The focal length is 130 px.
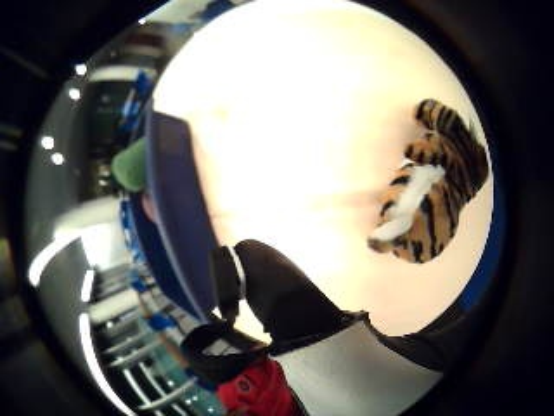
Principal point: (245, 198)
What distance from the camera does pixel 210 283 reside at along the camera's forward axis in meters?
0.202

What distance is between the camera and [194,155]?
24.4 cm

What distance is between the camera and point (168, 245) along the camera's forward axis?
15.8 centimetres
